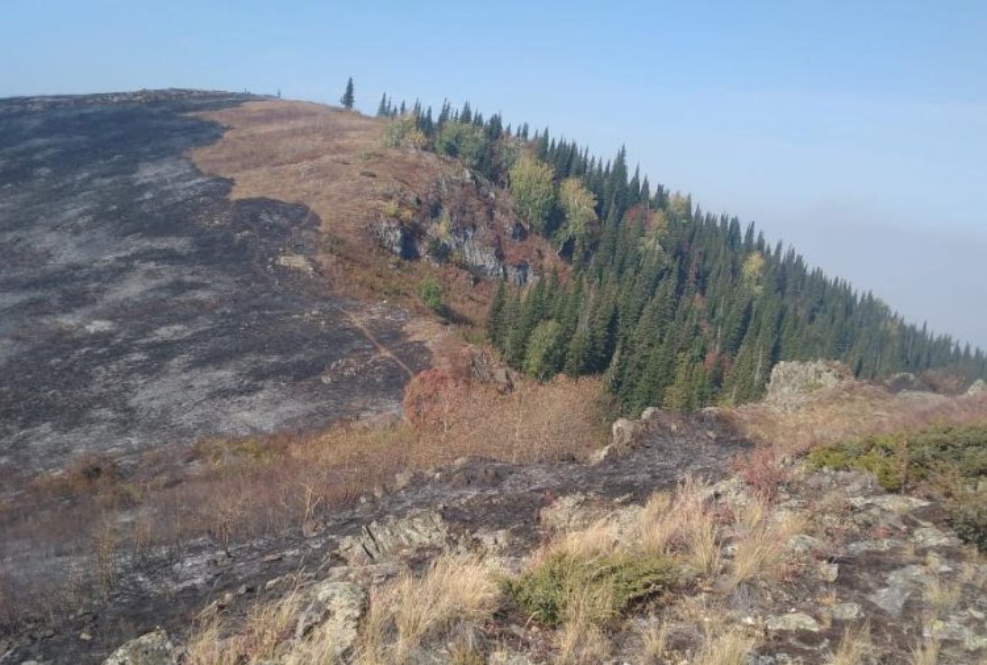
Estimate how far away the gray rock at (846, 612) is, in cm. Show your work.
Endpoints: (830, 611), (862, 610)
Real span: about 31.1 cm
Apparent span = sqrt((862 - 830)^2 + (611 - 610)^2) = 32 px
Focal length: about 700 px
Distance = focal length * real span / apparent span = 700 * 31.1 / 32 = 680.3 cm
